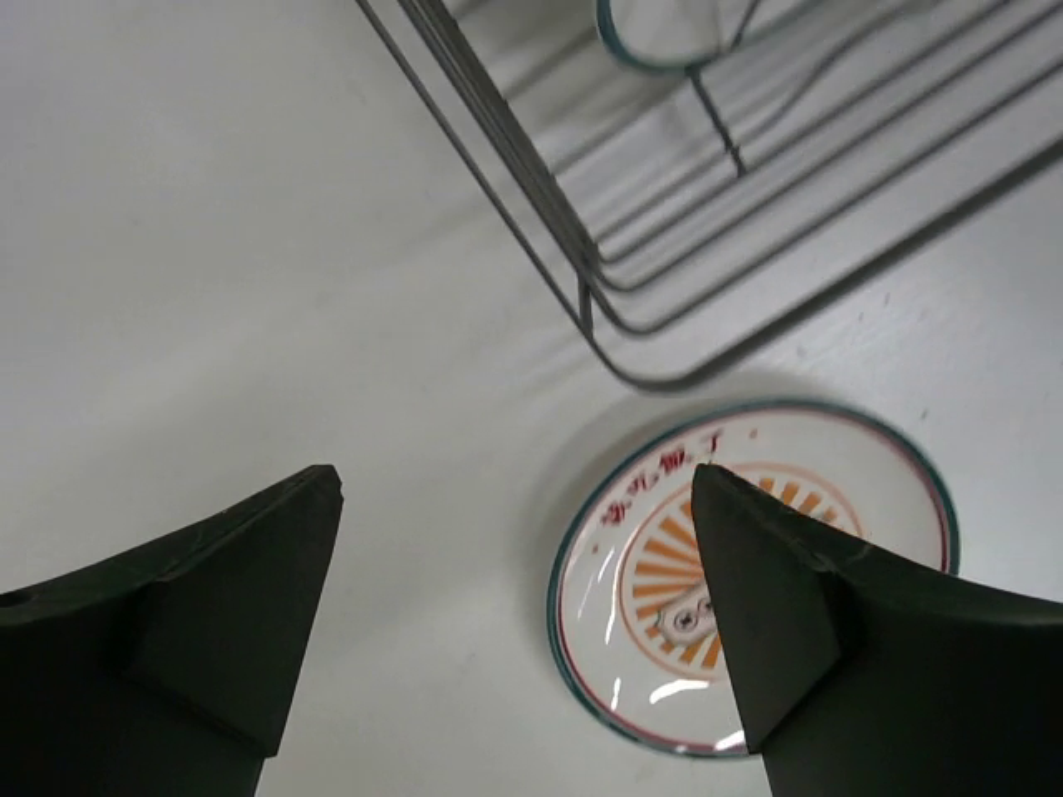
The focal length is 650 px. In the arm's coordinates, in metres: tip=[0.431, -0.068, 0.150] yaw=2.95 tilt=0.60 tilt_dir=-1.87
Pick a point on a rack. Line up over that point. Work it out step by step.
Rack: pixel (685, 183)
Going straight down, the gripper lands at: (501, 353)
Gap right in the image ≈ 0.075 m
Gap up in the image ≈ 0.069 m
Image right, in the arm's axes = (cos(yaw), sin(yaw)) = (cos(2.95), sin(2.95)) = (-0.982, 0.190)
Image up, in the arm's axes = (-sin(yaw), cos(yaw)) = (-0.190, -0.982)
Move = gap right × image right + gap up × image up = 0.075 × (-0.982, 0.190) + 0.069 × (-0.190, -0.982) = (-0.087, -0.054) m
Target = tip + move = (0.431, -0.068) + (-0.087, -0.054) = (0.344, -0.122) m
Length of the move = √((-0.087)² + (-0.054)²) = 0.102 m
Lined up already (within 0.02 m)? 0.102 ≥ 0.02, so no
